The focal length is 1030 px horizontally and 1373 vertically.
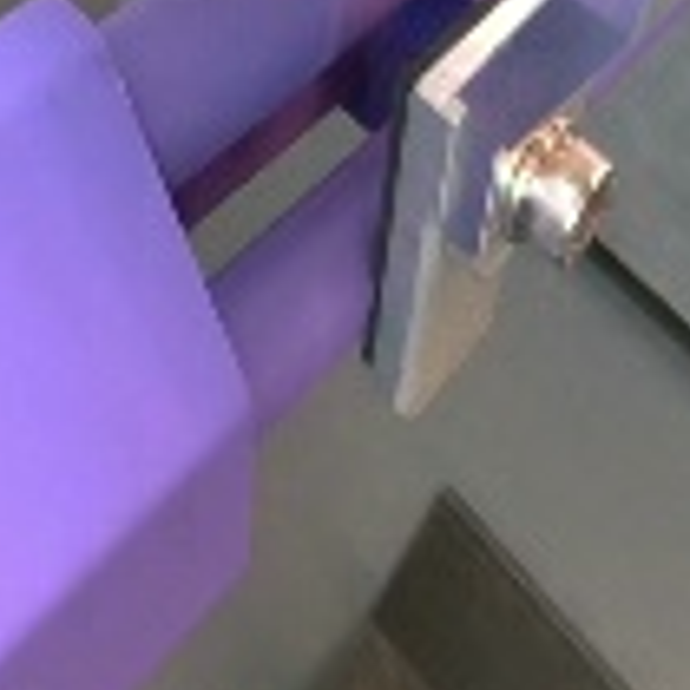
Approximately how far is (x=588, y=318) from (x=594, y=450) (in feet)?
0.143

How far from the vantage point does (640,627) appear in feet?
1.133

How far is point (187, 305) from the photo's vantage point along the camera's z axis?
11.5 centimetres

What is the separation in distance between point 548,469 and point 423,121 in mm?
262

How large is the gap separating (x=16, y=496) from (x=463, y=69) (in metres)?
0.061

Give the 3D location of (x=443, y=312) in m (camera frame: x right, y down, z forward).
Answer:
(0.012, -0.003, 0.135)

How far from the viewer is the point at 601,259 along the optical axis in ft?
1.350

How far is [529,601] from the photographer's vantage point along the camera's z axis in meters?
0.303

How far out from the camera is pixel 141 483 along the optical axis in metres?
0.109

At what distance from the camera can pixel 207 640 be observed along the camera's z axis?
32.1cm

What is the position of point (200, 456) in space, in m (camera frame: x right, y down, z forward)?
(-0.016, 0.009, 0.114)

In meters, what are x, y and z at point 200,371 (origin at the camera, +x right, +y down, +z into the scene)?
(-0.016, 0.002, 0.115)

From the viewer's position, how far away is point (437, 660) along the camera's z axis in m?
0.316

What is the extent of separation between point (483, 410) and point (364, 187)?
0.771 ft

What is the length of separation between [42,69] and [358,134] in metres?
0.320

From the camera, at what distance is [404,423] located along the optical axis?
0.367 m

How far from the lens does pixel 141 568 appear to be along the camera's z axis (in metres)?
0.114

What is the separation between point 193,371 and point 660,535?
0.919ft
